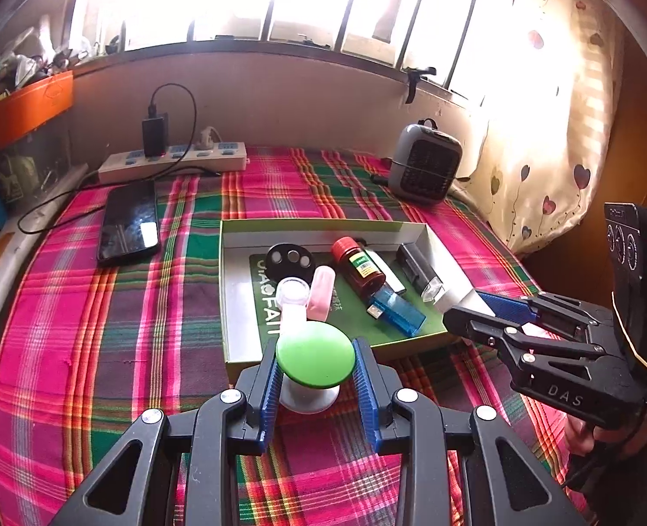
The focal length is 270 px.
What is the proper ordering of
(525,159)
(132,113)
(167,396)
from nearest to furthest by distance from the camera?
(167,396), (132,113), (525,159)

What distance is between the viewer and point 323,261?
0.904 feet

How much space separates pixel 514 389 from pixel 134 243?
328 mm

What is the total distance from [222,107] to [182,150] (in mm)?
121

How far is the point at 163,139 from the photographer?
33.0 cm

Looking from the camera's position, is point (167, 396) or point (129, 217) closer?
point (167, 396)

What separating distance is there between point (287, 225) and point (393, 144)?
16.84 inches

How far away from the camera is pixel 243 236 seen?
25.4cm

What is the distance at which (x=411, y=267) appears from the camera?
10.61 inches

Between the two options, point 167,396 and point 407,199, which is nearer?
point 167,396

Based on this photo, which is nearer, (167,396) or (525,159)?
(167,396)

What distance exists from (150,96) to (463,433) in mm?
579

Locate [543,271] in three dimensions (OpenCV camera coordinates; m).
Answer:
(0.696, 0.017, 0.630)

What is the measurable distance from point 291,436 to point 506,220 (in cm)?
66.7

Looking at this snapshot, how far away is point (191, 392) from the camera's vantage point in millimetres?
152

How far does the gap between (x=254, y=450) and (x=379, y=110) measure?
0.596m

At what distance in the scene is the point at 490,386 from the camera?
0.204m

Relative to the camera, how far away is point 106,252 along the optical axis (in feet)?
0.675

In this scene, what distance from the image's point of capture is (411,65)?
44.8 centimetres

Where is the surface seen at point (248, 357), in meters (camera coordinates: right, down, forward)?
(-0.054, 0.068, 0.180)

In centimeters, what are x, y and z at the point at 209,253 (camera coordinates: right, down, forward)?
(-11.4, -1.0, 25.0)

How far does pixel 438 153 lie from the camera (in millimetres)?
383

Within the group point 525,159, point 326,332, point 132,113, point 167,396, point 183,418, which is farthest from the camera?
point 525,159
